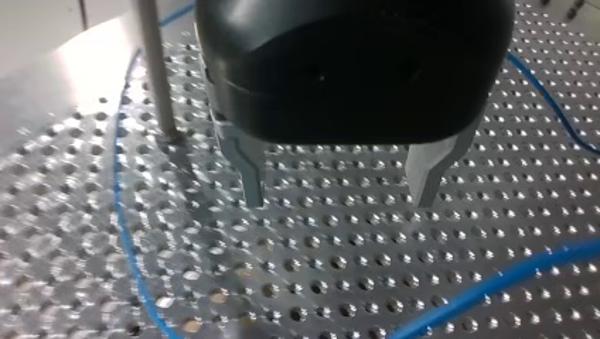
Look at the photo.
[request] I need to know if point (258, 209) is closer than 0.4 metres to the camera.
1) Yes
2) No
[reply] 1
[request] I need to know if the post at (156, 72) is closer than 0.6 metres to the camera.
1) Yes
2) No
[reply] 1
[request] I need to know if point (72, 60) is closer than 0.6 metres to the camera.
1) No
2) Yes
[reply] 2
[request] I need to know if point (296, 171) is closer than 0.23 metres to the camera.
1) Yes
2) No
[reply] 2
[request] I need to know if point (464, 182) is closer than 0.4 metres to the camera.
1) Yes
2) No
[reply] 1
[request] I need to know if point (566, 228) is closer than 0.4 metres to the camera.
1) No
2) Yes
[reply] 2
